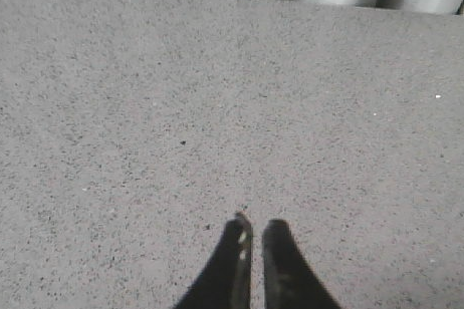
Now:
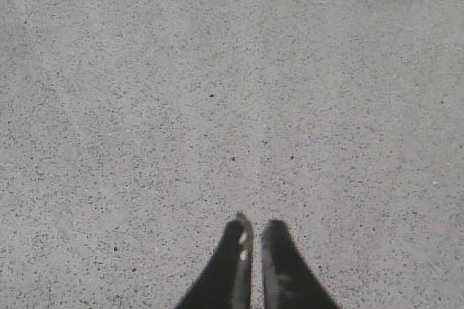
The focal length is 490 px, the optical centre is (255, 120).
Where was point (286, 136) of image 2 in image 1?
[270, 198]
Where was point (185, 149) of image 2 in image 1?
[153, 215]
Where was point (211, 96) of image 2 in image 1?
[183, 143]
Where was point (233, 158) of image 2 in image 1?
[209, 226]
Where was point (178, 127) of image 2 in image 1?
[145, 185]
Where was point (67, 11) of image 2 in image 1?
[11, 21]
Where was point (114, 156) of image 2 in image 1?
[70, 223]
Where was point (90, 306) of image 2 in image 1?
out of view
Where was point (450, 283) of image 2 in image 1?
out of view
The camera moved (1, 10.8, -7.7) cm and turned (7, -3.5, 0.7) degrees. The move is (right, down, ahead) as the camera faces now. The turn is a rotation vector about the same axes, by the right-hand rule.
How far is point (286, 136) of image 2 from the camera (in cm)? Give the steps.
Same point in image 1: (270, 198)
Lens distortion: small
Without the rotation = (270, 198) rotated by (-7, 3.5, -0.7) degrees = (302, 261)
Parallax in y = 261 − 136 = 125 px
Pixels from centre = 261 − 120 = 141 px
Depth = (focal length × move down − pixels from centre × move ahead) / parallax = (490 × 10.8 − 141 × (-7.7)) / 125 = (5292 − (-1085.7)) / 125 = 6377.7 / 125 = 51.0 cm
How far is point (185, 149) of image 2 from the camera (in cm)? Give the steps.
Same point in image 1: (153, 215)
Lens distortion: small
Without the rotation = (153, 215) rotated by (-7, 3.5, -0.7) degrees = (183, 279)
Parallax in y = 279 − 149 = 130 px
Pixels from centre = 279 − 120 = 159 px
Depth = (focal length × move down − pixels from centre × move ahead) / parallax = (490 × 10.8 − 159 × (-7.7)) / 130 = (5292 − (-1224.3)) / 130 = 6516.3 / 130 = 50.1 cm
